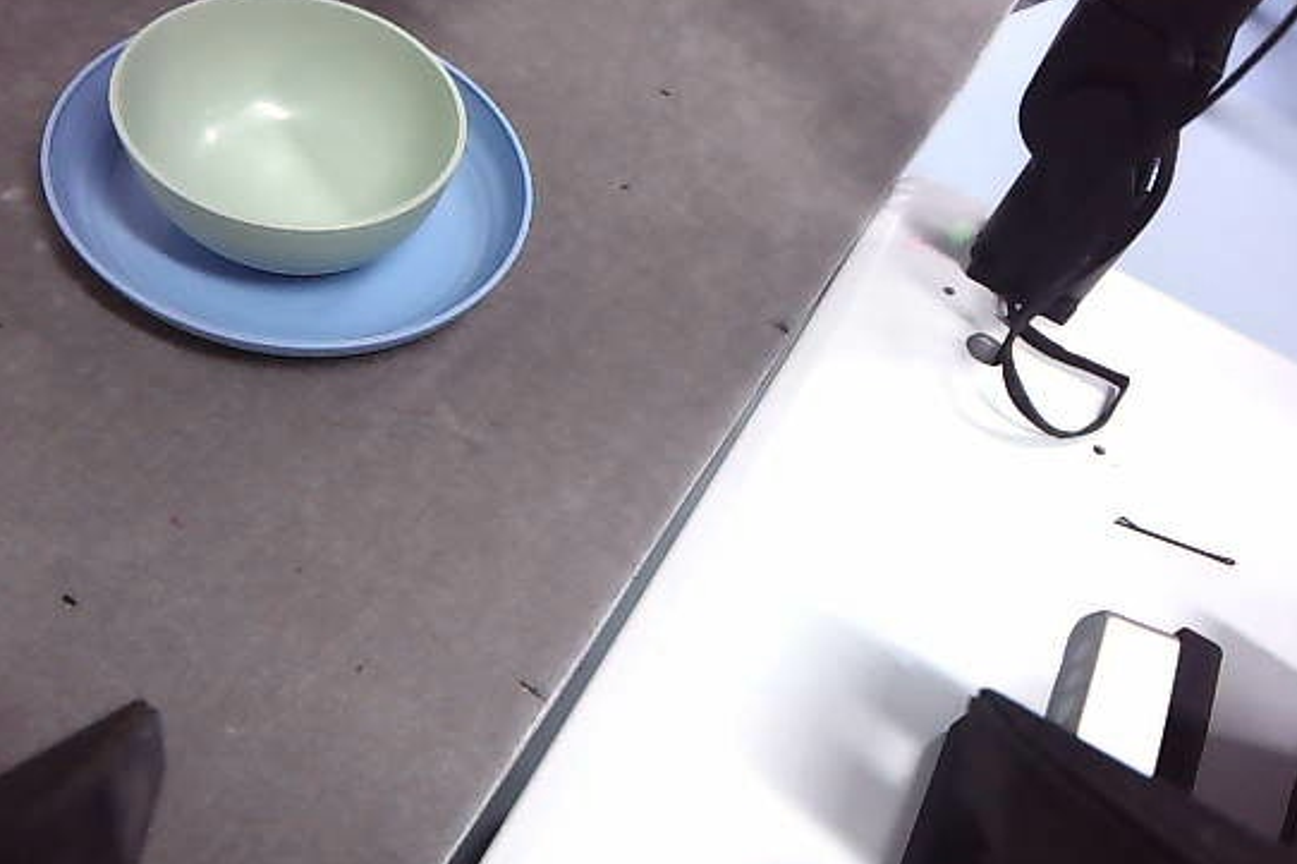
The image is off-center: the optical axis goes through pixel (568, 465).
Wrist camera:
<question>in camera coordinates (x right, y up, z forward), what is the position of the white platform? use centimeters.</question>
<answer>(13.4, -3.7, 45.0)</answer>
